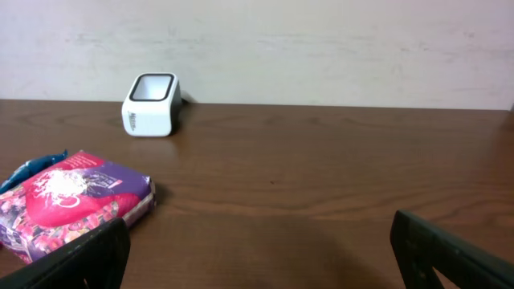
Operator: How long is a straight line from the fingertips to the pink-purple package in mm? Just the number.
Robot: 242
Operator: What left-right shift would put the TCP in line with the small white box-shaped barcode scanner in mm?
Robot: 183 to the left
